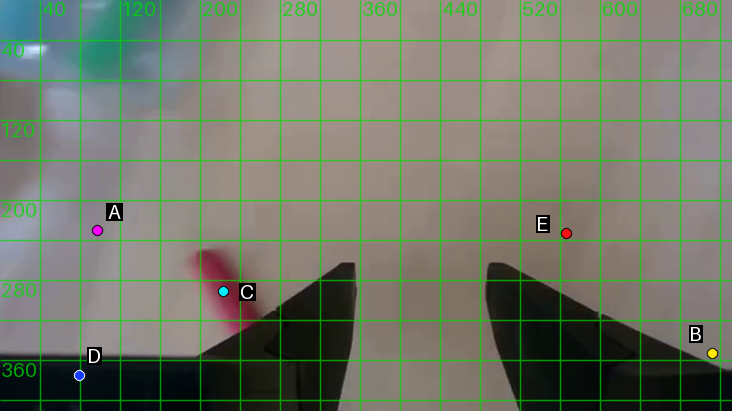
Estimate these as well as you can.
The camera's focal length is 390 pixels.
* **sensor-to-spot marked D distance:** 0.035 meters
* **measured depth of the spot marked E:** 0.129 meters
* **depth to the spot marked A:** 0.183 meters
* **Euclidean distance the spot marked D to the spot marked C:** 0.130 meters
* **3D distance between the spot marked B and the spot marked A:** 0.243 meters
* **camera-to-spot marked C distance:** 0.159 meters
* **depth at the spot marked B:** 0.116 meters
